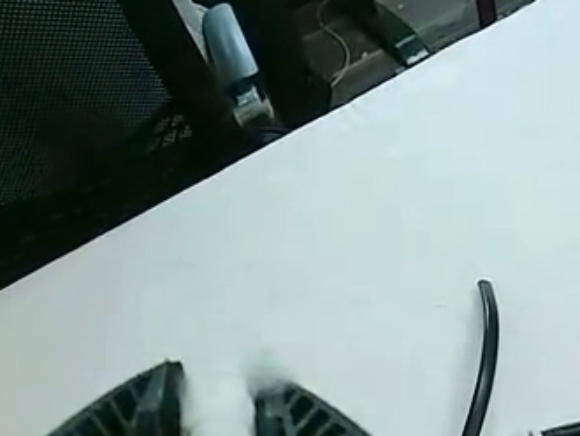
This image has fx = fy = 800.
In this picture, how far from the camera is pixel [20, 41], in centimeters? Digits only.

49.0

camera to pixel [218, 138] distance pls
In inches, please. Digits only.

23.4

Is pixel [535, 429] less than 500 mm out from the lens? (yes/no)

yes

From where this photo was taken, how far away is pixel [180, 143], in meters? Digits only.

0.592

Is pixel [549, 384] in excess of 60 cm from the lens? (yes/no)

no

